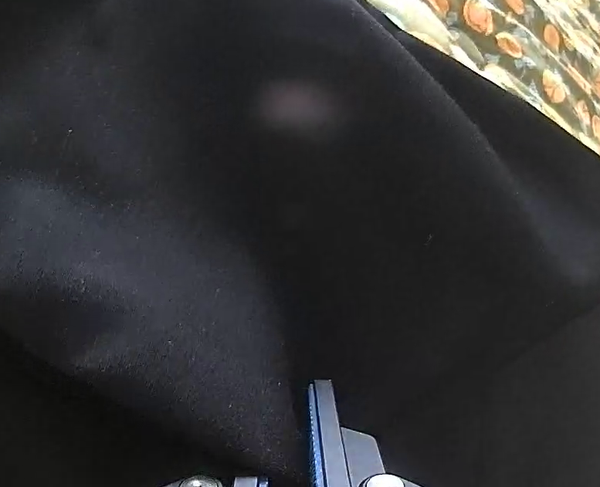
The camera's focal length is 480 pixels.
For the surface at (472,11) and the surface at (101,82), whose distance to the camera is larger? Format: JSON
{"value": "surface at (472,11)"}
What is the true 3D distance from the surface at (42,346) to the black pants at (65,148) in inches? Format: JSON
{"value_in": 1.8}
Camera distance of the black pants at (65,148) in inches? Format: JSON
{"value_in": 4.0}
How far into the scene is the surface at (398,346), counting from the camera in inches? Format: JSON
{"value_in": 5.5}
How far is the surface at (48,30) from where the picture was taken in inches? Format: JSON
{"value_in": 4.2}
Distance of the surface at (83,67) from the lens in inches? Format: JSON
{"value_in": 4.3}
does the camera sit more than 4 inches from the surface at (272,104)
Format: JSON
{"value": true}
What depth would a depth sensor at the camera report for the surface at (42,346) in inches? Format: JSON
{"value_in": 3.5}
